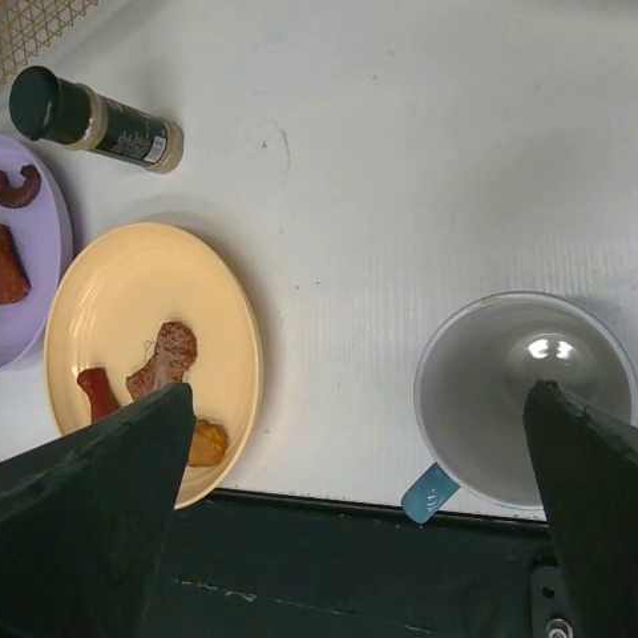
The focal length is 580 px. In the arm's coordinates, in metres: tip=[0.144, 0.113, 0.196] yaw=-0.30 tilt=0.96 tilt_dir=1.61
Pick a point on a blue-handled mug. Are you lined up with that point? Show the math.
Blue-handled mug: at (521, 338)
Spot straight below the gripper: (485, 361)
Error right in the image ≈ 0.011 m
Error up in the image ≈ 0.011 m
Image right, in the arm's axes = (cos(yaw), sin(yaw)) = (cos(-0.30), sin(-0.30)) = (0.955, -0.296)
Image up, in the arm's axes = (-sin(yaw), cos(yaw)) = (0.296, 0.955)
Move = error right * image right + error up * image up = 0.011 * (0.955, -0.296) + 0.011 * (0.296, 0.955) = (0.014, 0.007) m
Goal = tip + move = (0.144, 0.113) + (0.014, 0.007) = (0.158, 0.120) m
Distance to move = sqrt(0.014^2 + 0.007^2) = 0.016 m
Lined up (within 0.02 m)? 0.016 < 0.02, so yes
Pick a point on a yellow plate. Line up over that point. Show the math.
Yellow plate: at (149, 278)
Spot straight below the gripper: (485, 361)
Error right in the image ≈ -0.255 m
Error up in the image ≈ 0.052 m
Image right, in the arm's axes = (cos(yaw), sin(yaw)) = (cos(-0.30), sin(-0.30)) = (0.955, -0.296)
Image up, in the arm's axes = (-sin(yaw), cos(yaw)) = (0.296, 0.955)
Move = error right * image right + error up * image up = -0.255 * (0.955, -0.296) + 0.052 * (0.296, 0.955) = (-0.228, 0.125) m
Goal = tip + move = (0.144, 0.113) + (-0.228, 0.125) = (-0.084, 0.238) m
Distance to move = sqrt((-0.228)^2 + 0.125^2) = 0.260 m
Already lined up (within 0.02 m)? 0.260 >= 0.02, so no
